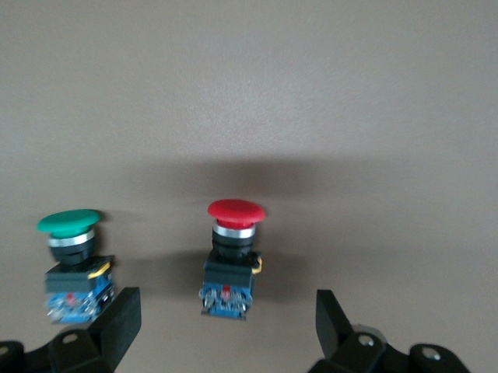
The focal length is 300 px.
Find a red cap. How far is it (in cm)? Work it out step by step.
Position in the image: (234, 214)
Edges: (209, 214), (264, 214)
Span in the image = 264 − 209 = 55 px
Real span ≈ 3.8 cm
Distance = focal length × real span ÷ span in the image = 300 × 3.8 ÷ 55 = 20.7 cm
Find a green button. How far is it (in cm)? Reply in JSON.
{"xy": [66, 224], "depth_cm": 20.2}
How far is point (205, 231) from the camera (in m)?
0.230
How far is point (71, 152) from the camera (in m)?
0.225
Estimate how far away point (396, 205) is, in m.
0.219
